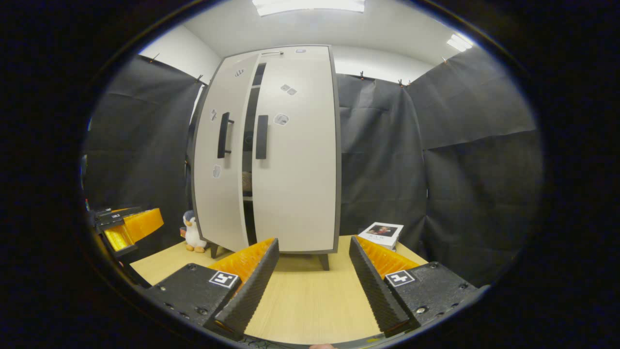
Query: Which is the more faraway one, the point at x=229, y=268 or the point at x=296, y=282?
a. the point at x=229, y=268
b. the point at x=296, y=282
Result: b
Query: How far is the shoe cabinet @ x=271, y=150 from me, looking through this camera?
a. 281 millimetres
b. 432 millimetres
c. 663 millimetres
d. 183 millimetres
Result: b
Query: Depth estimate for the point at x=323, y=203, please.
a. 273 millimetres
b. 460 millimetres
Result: b
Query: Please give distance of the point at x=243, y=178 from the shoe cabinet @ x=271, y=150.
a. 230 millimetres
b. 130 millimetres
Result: b
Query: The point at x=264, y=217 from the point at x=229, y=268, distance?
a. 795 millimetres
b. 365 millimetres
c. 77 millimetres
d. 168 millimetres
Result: b
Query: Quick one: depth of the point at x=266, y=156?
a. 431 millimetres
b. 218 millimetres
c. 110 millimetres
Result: a
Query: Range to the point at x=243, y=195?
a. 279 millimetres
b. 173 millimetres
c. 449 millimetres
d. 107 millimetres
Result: c
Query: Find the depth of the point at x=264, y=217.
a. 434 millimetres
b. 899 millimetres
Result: a
